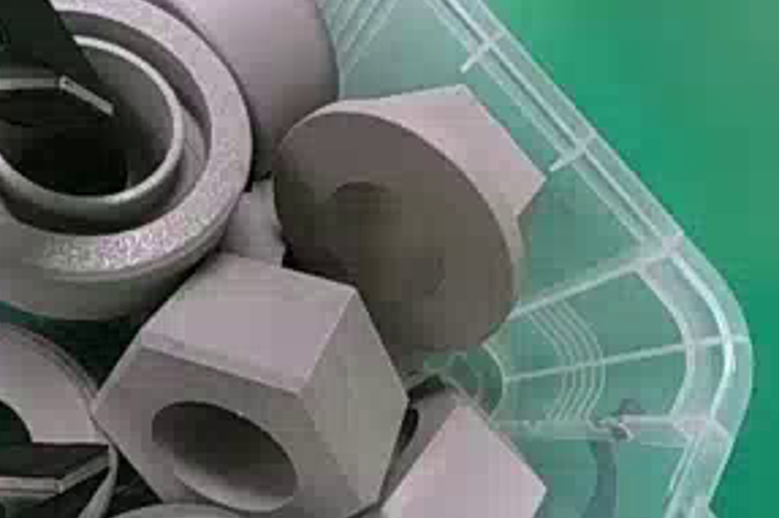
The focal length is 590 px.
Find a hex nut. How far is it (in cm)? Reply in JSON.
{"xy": [226, 345], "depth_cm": 16.5}
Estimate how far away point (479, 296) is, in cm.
19.0
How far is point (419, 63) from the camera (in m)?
0.217
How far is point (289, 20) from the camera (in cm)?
21.1
